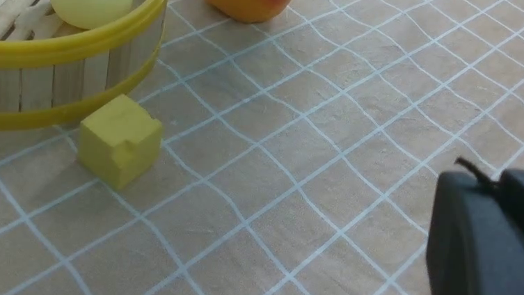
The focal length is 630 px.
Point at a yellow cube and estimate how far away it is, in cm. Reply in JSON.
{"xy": [119, 137], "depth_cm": 36.4}
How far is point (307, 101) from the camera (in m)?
0.493
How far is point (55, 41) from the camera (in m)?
0.365
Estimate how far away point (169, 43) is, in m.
0.504
